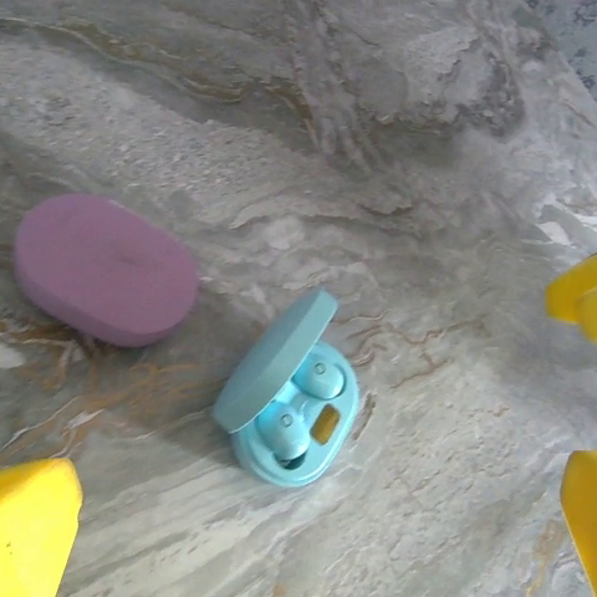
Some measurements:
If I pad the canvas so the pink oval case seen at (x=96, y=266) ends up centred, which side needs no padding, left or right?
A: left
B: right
B
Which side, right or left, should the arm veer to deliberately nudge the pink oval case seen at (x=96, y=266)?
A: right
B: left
B
